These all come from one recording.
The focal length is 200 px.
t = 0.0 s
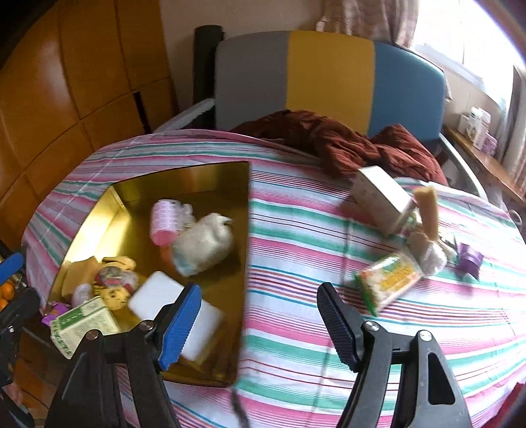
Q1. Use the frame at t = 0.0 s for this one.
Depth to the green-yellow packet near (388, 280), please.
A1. 18.8 cm from the camera.

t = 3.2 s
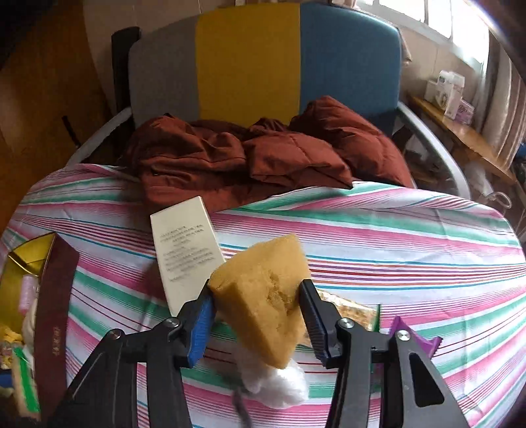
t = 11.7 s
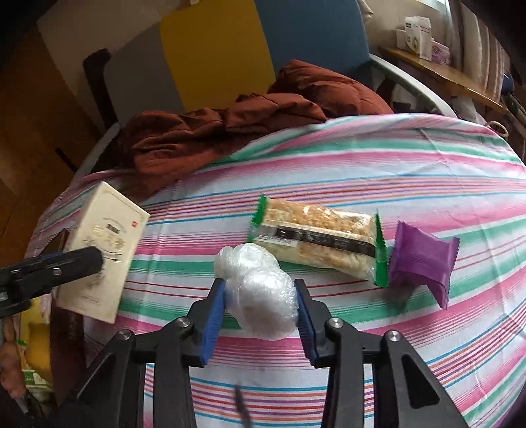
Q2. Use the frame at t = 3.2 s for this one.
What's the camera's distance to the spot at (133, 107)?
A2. I'd say 67.9 cm.

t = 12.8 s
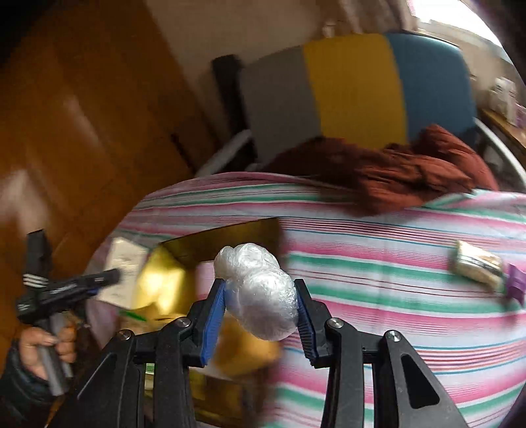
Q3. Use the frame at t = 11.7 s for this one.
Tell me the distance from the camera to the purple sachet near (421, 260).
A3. Roughly 10.7 cm from the viewpoint.

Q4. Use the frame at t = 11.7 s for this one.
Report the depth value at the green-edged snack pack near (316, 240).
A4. It's 14.2 cm away.

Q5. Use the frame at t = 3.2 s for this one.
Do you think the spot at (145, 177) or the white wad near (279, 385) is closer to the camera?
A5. Pretty sure it's the white wad near (279, 385).

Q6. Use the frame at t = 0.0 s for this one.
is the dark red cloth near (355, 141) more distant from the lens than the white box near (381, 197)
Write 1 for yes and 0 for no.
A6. 1

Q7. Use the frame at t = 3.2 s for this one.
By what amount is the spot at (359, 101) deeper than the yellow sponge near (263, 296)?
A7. The spot at (359, 101) is farther by 43.9 cm.

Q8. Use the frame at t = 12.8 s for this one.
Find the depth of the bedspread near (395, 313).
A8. Estimated at 18.3 cm.

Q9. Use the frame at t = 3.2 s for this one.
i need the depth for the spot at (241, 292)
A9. Depth: 9.0 cm.

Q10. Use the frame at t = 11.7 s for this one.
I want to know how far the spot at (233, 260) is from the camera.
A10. The camera is 12.4 cm from the spot at (233, 260).

